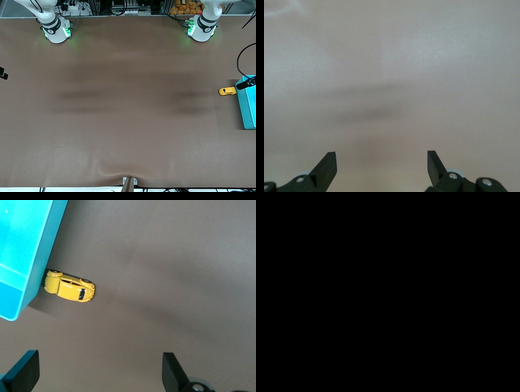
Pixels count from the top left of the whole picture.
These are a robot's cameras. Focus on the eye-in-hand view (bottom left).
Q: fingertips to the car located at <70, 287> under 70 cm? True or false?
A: True.
